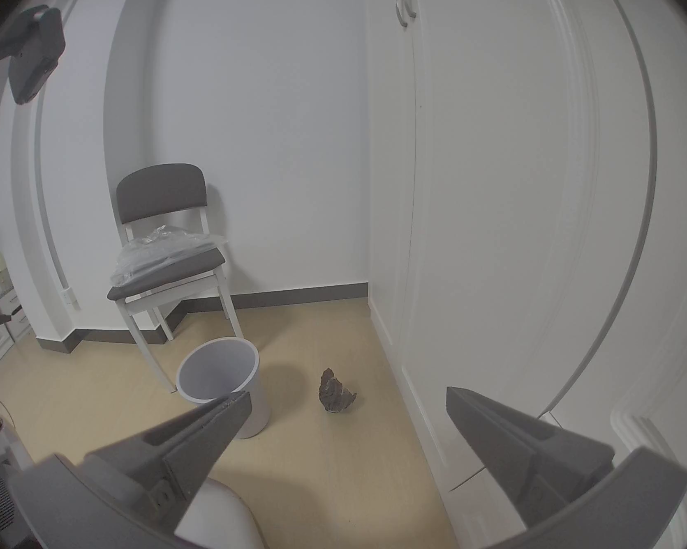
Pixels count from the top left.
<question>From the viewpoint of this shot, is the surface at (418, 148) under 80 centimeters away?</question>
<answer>yes</answer>
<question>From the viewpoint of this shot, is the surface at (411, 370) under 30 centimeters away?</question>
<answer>no</answer>
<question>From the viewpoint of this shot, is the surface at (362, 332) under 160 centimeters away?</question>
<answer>yes</answer>
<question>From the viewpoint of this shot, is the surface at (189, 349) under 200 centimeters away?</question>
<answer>yes</answer>
